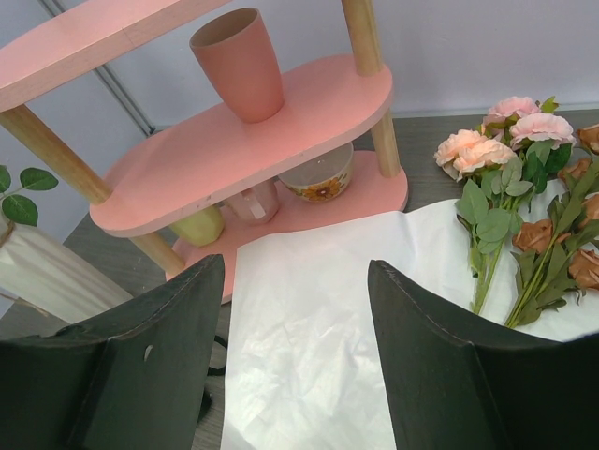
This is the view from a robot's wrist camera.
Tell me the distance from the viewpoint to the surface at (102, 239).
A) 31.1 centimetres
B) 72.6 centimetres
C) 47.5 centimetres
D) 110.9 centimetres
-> B)
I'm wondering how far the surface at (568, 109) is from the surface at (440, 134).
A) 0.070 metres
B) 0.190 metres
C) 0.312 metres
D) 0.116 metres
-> B)
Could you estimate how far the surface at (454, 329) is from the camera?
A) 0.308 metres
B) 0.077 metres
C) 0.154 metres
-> B)
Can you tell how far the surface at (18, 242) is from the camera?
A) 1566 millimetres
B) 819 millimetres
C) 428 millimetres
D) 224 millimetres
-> C)
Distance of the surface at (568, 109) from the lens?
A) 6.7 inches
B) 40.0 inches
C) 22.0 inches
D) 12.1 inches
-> C)
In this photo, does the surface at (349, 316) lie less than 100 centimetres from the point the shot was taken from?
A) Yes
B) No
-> A)
